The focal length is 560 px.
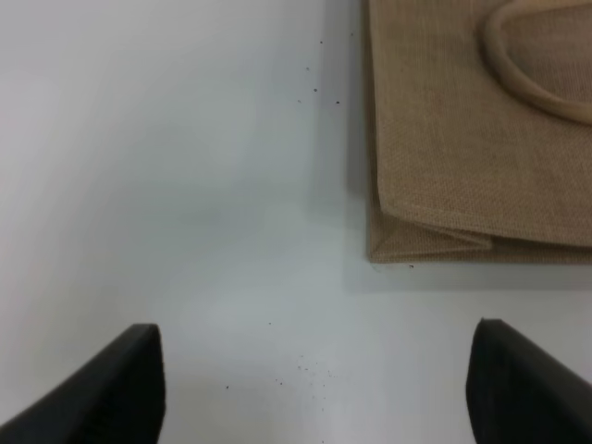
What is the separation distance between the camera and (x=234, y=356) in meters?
0.354

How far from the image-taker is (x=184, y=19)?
51.6cm

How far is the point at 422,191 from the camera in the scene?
36.0 cm

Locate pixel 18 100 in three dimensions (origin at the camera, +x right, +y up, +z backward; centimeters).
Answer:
(-22.4, 9.6, -46.2)

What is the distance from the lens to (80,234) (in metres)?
0.398

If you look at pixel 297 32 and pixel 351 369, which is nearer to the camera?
pixel 351 369

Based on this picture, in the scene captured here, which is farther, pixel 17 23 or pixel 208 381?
pixel 17 23

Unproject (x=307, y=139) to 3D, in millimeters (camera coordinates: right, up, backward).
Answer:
(10, 63, -447)

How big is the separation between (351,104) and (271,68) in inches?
3.08

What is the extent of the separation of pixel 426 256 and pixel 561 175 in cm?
10.5

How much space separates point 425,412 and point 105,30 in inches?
16.20

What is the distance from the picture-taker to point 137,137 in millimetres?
444

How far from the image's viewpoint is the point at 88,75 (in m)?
0.479

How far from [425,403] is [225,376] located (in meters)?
0.123

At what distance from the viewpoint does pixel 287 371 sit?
0.350 meters

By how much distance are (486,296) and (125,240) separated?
25.0 cm

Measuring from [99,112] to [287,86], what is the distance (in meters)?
0.155

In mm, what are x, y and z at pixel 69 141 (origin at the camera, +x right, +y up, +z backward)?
(-175, 60, -441)

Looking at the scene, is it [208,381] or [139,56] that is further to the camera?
[139,56]

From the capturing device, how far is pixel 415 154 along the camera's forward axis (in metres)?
0.380

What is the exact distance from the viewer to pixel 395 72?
0.434m
